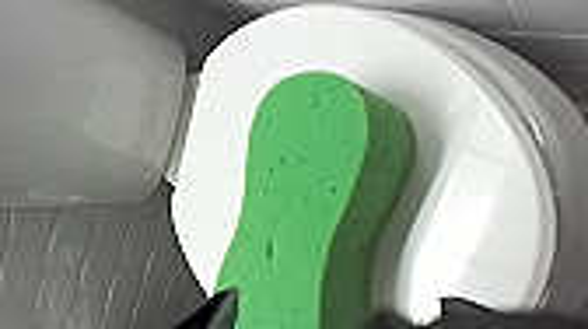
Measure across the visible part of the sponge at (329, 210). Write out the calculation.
Physical span ≈ 11.3 cm
Edges: (247, 192), (384, 222)
Span in pixels = √((384 - 247)² + (222 - 192)²) = 140 px
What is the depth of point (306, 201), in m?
0.218
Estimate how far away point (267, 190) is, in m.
0.249
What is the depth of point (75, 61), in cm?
46.2
